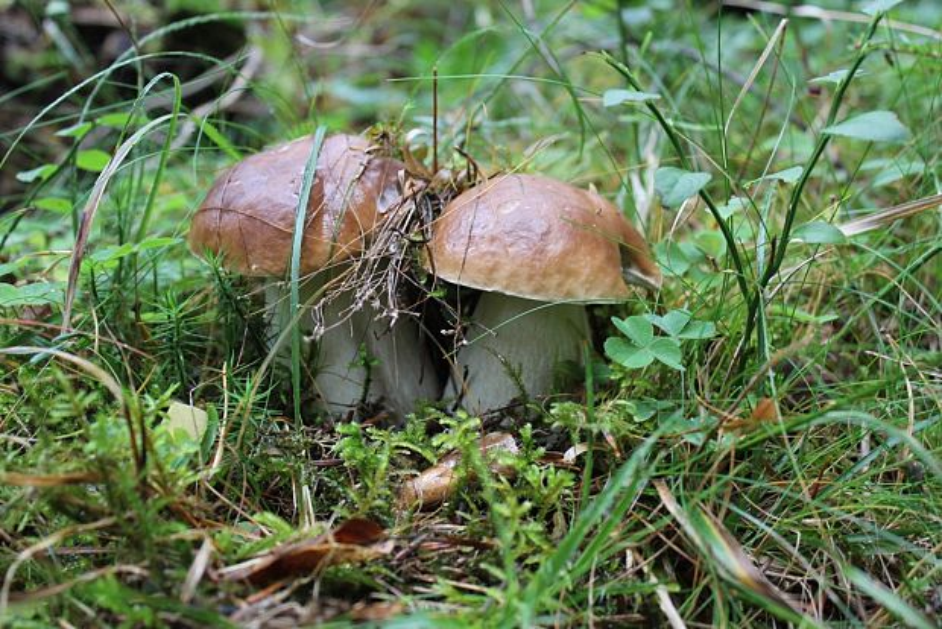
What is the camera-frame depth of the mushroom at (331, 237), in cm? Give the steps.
Edges: (331, 134), (331, 416)
Real size across the line of sight ≈ 9.2 cm
Apparent size = 416 − 134 = 282 px
Focal length ≈ 1620 px
Depth = focal length × real size / apparent size = 1620 × 9.2 / 282 = 52.9 cm
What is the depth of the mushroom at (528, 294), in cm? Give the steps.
Edges: (501, 174), (501, 408)
Real size across the line of sight ≈ 7.5 cm
Apparent size = 408 − 174 = 234 px
Depth = focal length × real size / apparent size = 1620 × 7.5 / 234 = 51.9 cm
